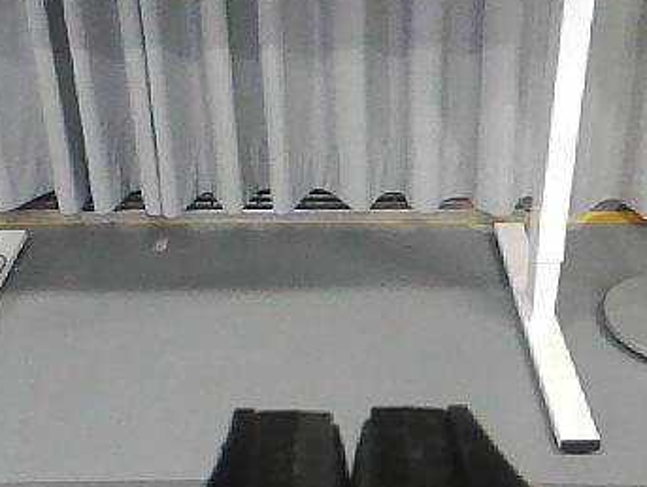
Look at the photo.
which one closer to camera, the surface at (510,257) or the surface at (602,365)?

The surface at (602,365)

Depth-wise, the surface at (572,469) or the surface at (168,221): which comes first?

The surface at (572,469)

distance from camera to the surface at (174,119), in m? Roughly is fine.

Approximately 2.0 meters

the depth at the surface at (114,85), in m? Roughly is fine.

Approximately 1.9 meters

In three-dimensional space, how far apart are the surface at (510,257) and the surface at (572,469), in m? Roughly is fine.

Approximately 0.6 meters

